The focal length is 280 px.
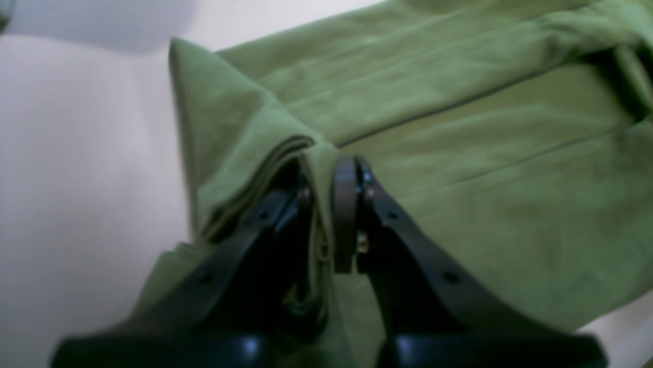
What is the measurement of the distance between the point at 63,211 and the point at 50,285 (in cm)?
4.6

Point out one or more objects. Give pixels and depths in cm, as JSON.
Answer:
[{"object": "shirt", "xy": [459, 154], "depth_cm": 16.2}]

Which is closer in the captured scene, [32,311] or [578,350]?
[578,350]

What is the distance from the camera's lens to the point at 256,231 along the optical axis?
78 millimetres

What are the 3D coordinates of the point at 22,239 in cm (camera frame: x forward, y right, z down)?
(17.0, -19.4, 3.3)

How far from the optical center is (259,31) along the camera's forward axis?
195 mm

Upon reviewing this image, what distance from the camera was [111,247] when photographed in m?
0.173

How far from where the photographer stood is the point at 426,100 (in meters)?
0.165

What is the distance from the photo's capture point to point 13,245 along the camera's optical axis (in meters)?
0.169

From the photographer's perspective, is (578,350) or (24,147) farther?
(24,147)

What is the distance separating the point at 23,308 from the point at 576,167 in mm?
345

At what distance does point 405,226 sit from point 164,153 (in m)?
0.170

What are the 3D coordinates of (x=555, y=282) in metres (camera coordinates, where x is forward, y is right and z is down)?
(0.149, 0.122, 0.052)

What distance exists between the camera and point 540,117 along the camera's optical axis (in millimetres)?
168

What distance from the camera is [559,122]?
168 mm

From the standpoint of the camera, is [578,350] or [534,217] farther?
[534,217]

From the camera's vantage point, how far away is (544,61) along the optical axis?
0.560 ft
